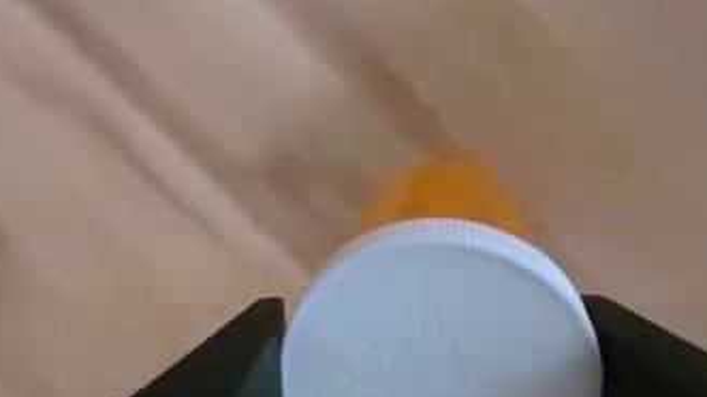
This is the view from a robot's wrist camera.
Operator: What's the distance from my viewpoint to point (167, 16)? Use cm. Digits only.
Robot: 18.0
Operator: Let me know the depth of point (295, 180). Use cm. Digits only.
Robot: 18.3
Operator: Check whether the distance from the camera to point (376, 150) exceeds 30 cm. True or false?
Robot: False.
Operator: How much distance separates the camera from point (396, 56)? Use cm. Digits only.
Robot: 17.2
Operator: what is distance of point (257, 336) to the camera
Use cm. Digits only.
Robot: 9.0
